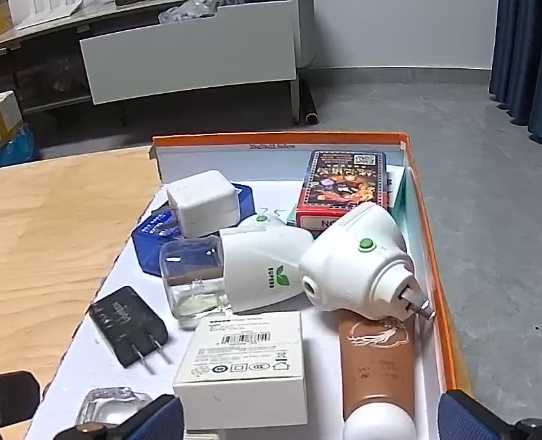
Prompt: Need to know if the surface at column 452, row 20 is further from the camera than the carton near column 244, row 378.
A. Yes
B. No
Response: A

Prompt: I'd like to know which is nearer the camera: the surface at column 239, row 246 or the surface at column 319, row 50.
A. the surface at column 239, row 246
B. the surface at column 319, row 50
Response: A

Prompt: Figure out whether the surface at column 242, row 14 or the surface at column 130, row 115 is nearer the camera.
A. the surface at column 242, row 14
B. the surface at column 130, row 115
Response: A

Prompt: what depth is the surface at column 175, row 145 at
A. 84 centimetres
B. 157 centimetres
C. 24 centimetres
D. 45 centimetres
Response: D

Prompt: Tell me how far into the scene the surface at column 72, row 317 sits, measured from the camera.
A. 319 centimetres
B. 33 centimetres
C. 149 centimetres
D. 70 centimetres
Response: B

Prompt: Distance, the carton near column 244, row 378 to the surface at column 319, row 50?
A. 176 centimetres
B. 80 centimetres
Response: A

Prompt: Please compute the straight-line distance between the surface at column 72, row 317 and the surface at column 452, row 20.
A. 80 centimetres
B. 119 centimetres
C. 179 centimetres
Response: C

